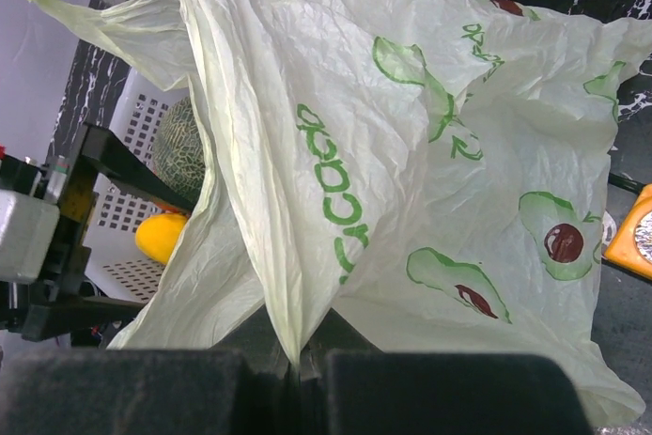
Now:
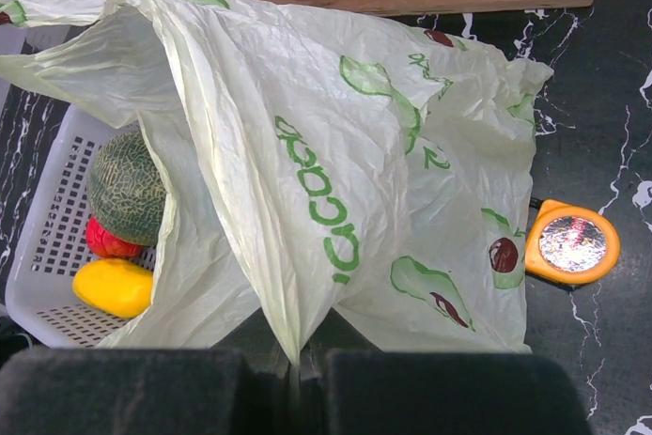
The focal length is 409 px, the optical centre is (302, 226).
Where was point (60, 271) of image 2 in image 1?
[124, 228]
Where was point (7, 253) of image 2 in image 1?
hidden
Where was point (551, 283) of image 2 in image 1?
[643, 279]
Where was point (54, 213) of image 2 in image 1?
hidden
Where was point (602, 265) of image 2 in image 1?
out of view
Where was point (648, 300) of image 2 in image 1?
out of view
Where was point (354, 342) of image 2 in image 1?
on the gripper
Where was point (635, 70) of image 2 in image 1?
out of view
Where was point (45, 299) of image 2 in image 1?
[110, 252]
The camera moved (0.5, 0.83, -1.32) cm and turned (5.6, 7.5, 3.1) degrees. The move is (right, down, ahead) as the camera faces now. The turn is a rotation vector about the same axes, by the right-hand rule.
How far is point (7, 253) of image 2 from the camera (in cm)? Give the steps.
Same point in image 1: hidden, so can't triangulate
Depth by eye ≈ 66.0 cm
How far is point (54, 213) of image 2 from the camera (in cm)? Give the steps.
Same point in image 1: hidden, so can't triangulate
Depth by eye ≈ 46.5 cm
